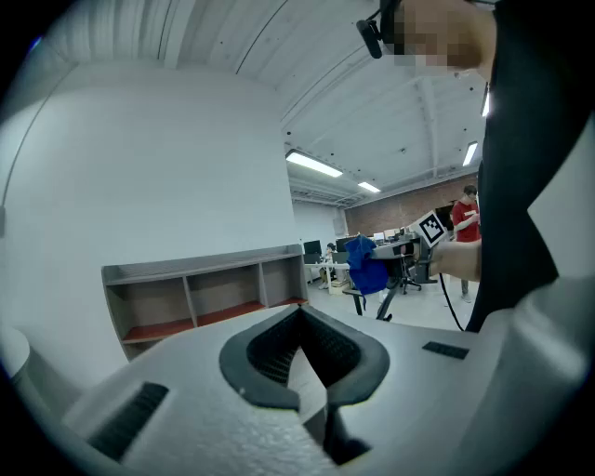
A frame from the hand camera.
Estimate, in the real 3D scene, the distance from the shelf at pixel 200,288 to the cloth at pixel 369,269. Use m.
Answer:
0.68 metres
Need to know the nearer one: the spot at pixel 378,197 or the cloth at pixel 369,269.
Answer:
the cloth at pixel 369,269
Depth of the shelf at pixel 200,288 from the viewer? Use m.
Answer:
0.54 metres
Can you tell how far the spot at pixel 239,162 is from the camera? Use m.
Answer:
0.75 metres
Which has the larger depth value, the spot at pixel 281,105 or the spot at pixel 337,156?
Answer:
the spot at pixel 337,156
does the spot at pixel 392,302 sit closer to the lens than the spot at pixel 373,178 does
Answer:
yes
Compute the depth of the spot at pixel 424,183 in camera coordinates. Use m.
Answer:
3.50 metres
